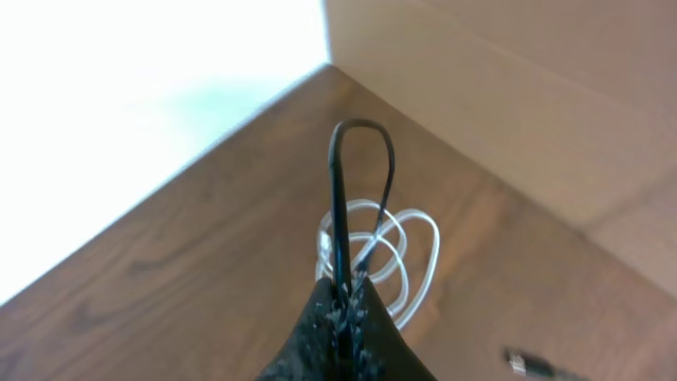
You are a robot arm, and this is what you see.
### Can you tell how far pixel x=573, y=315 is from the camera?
Roughly 34.9 centimeters from the viewpoint.

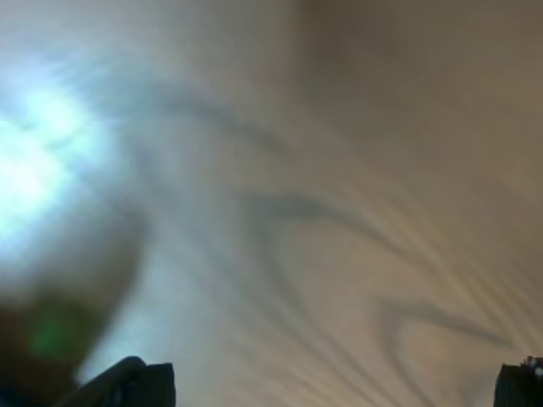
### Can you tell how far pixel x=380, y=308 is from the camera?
Roughly 32.5 centimeters from the viewpoint.

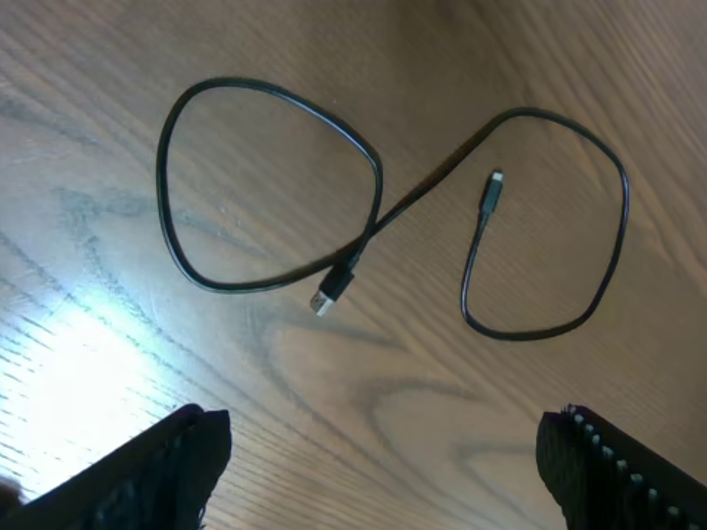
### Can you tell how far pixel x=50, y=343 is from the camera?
Roughly 27.3 centimeters from the viewpoint.

